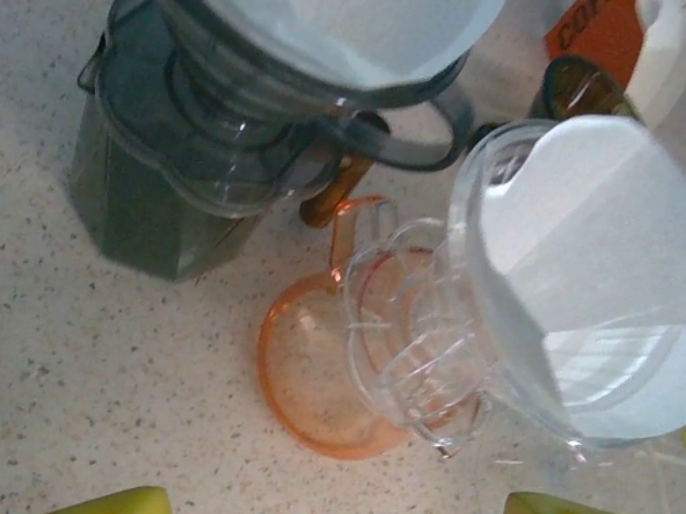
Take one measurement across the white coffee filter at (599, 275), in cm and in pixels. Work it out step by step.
Real span ≈ 9.0 cm
Edges: (566, 122), (635, 438)
Span in the image = √((635 − 566)² + (438 − 122)²) = 323 px
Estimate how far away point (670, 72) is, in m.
0.417
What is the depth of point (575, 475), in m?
0.373
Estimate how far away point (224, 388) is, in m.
0.270
